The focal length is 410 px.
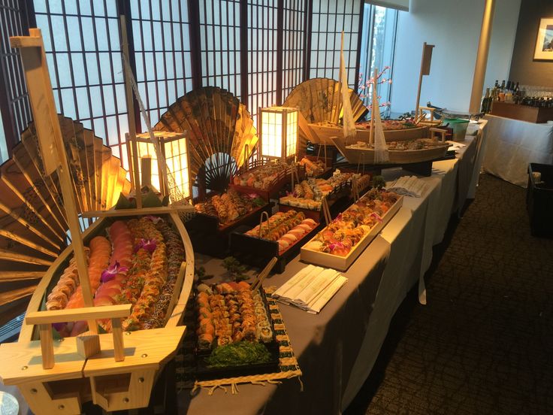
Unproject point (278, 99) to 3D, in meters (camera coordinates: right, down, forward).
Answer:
(0.03, -1.45, 5.57)

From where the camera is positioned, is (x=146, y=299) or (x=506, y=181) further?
(x=506, y=181)

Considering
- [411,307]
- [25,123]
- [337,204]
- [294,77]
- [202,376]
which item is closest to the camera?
[202,376]

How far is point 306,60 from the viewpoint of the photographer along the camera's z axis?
19.7 feet

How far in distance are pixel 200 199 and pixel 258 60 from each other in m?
2.81

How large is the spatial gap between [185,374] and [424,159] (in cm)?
314

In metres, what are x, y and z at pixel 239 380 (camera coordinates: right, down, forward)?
(-0.13, 0.59, 1.40)

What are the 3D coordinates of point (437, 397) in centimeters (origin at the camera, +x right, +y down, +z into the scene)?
(98, 115, 251)

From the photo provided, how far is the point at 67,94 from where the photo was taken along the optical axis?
301 cm

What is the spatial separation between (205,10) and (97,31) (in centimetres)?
123

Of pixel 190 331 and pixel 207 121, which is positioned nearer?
pixel 190 331

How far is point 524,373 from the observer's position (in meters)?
2.73

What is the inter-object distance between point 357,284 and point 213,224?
0.82 meters

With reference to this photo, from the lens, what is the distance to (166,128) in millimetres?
2732

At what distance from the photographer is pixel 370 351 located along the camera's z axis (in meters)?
2.52

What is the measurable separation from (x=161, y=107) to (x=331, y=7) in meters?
3.66

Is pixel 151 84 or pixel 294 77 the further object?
pixel 294 77

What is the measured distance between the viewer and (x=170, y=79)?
3.84 metres

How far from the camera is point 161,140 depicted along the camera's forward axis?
2.32m

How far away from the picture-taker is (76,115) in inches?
120

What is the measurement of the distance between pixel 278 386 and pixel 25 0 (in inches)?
100

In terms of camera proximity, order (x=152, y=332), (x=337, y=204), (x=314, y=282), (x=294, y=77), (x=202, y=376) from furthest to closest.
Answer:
(x=294, y=77)
(x=337, y=204)
(x=314, y=282)
(x=202, y=376)
(x=152, y=332)

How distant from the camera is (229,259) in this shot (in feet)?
6.89
